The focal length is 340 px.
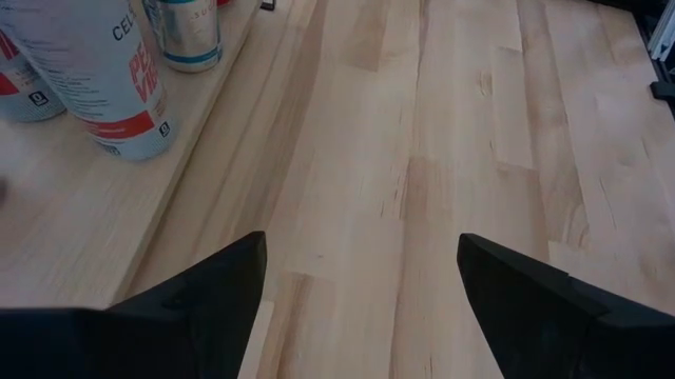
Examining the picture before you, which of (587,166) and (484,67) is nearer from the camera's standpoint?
(587,166)

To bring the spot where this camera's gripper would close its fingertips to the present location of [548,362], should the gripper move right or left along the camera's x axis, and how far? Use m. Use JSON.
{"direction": "right", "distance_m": 0.034}

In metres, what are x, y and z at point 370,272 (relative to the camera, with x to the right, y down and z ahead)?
(0.025, 0.065, 0.280)

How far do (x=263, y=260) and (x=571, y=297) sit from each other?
75 mm

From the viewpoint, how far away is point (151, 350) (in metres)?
0.046

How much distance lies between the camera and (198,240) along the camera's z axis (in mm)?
270

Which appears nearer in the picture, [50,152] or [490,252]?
[490,252]

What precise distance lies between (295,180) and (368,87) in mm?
143

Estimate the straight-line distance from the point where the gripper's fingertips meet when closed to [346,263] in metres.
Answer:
0.175

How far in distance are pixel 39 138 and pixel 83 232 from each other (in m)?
0.086

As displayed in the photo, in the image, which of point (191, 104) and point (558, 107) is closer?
point (191, 104)

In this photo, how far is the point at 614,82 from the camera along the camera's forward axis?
0.447 meters

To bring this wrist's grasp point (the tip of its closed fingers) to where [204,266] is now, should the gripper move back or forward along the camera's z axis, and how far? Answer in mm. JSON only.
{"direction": "back", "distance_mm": 34}

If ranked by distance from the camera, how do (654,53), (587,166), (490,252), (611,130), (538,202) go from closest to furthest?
1. (490,252)
2. (538,202)
3. (587,166)
4. (611,130)
5. (654,53)

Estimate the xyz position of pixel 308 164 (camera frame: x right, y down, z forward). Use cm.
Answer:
(-2.9, -2.6, 31.8)

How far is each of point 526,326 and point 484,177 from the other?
0.287m

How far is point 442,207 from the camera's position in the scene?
1.044ft

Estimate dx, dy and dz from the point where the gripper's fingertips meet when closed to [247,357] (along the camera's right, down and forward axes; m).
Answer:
(-0.075, 0.096, 0.128)

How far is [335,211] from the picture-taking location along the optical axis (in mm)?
301

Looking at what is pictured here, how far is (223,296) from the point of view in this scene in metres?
0.069

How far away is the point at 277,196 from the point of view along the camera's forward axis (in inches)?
11.76

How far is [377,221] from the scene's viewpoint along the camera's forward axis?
302 millimetres

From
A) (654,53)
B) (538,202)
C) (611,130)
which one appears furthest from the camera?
(654,53)

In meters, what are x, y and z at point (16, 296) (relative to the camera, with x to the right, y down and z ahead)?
(-0.187, 0.060, 0.195)

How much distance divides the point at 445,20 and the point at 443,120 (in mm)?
176

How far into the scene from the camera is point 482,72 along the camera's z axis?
0.416 metres

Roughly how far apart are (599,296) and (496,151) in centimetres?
32.0
